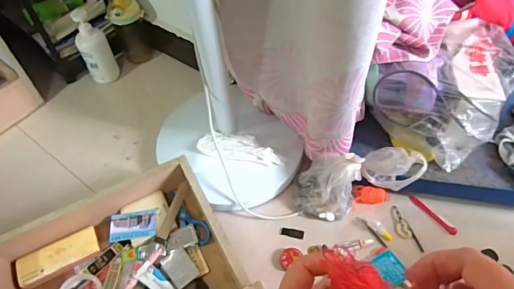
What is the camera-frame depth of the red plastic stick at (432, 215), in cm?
78.5
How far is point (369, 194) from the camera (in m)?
0.793
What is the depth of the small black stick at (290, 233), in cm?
78.3
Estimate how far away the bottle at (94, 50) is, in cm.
102.8
